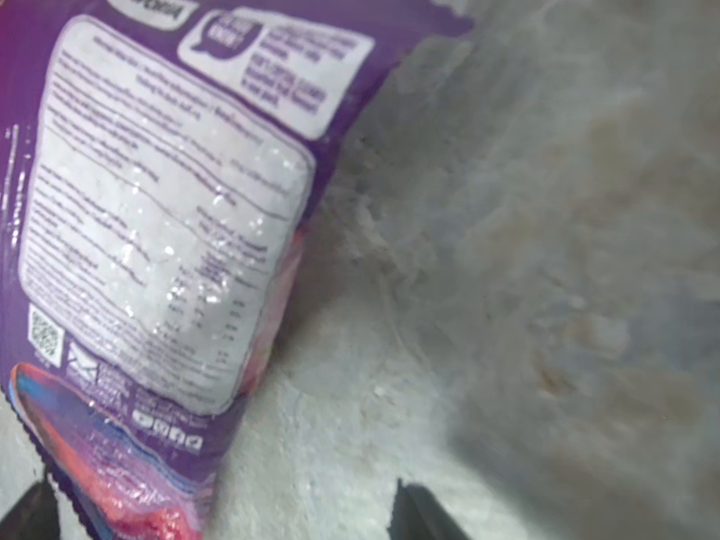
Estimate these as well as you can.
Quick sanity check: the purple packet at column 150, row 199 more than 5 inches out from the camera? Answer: No.
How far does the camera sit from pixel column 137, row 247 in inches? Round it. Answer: 4
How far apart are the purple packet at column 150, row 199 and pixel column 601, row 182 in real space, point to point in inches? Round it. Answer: 3
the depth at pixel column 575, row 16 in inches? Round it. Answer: 4
